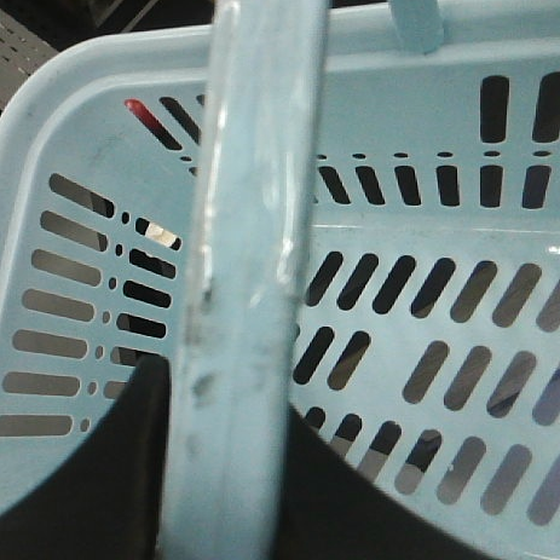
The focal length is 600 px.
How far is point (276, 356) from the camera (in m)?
0.074
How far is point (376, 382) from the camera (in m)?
0.304
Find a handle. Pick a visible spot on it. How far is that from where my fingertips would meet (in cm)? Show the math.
Where the fingertips would meet: at (199, 393), depth ~ 12.0 cm
Handle: at (248, 223), depth ~ 7.7 cm
Forward = object depth - fingertip depth = 7.7 - 12.0 = -4.3 cm
Right of the fingertips ~ 0.6 cm
Down from the fingertips ~ -3.3 cm
Straight-line distance = sqrt(forward**2 + right**2 + down**2) = sqrt((-4.3)**2 + 0.6**2 + (-3.3)**2) = 5.5 cm
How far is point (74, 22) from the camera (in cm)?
108.4
